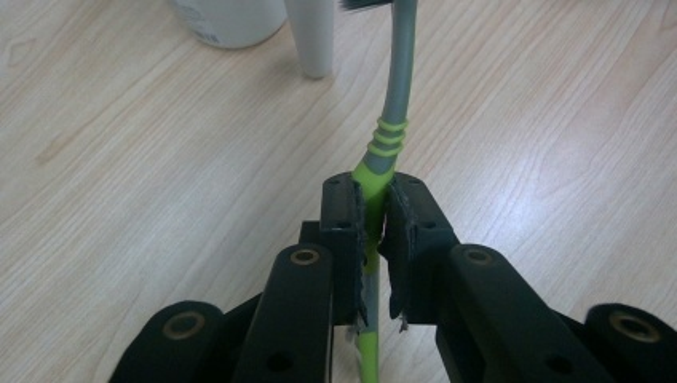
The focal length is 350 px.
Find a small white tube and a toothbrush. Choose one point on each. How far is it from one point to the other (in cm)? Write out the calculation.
Small white tube: pixel (312, 16), depth ≈ 14.2 cm
Toothbrush: pixel (374, 171), depth ≈ 9.9 cm
Gap in the image plane ≈ 6.9 cm
Depth gap = 14.2 − 9.9 = 4.3 cm
Straight-line distance = √(gap in the image plane² + depth gap²) = √(6.9² + 4.3²) = 8.1 cm
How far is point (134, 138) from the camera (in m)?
0.19
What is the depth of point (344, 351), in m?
0.17
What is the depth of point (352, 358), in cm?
17.4
